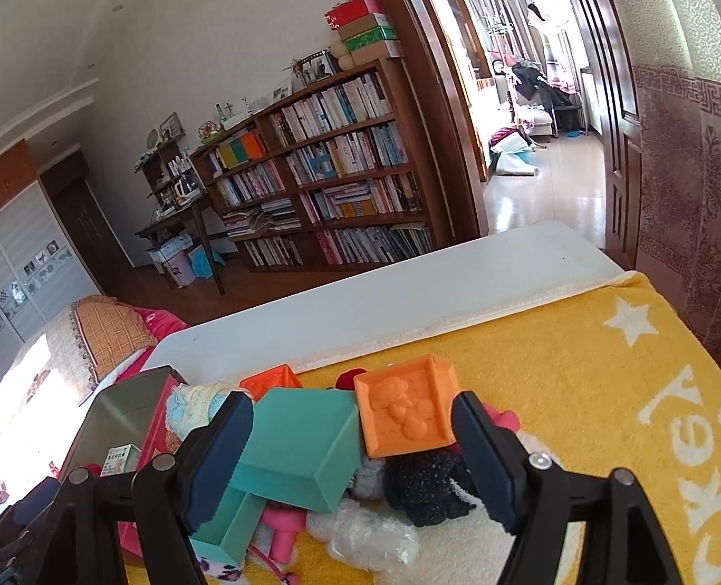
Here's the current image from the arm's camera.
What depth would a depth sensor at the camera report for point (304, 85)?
1.48 m, roughly.

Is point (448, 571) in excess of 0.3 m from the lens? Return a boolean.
false

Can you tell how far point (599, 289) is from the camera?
It's 0.27 m away.

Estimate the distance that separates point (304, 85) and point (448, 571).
1.90 m or so.

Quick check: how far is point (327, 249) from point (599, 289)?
Around 1.85 m, point to point.

